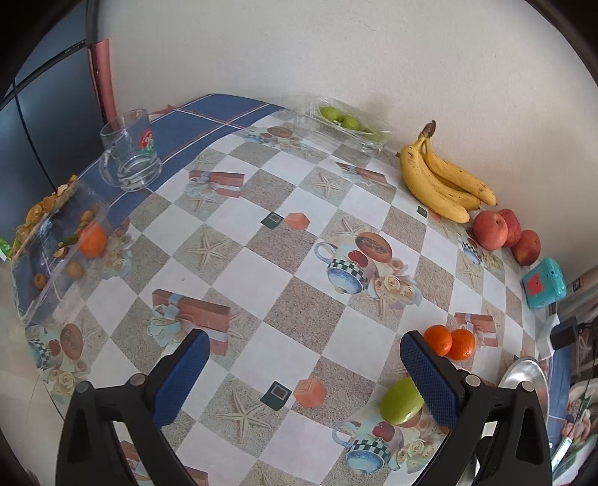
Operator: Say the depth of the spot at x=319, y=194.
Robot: I'd say 31.3 cm.
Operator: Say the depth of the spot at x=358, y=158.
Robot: I'd say 38.5 cm.
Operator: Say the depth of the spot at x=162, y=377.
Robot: I'd say 6.5 cm.
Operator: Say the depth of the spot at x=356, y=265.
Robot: I'd say 26.6 cm.
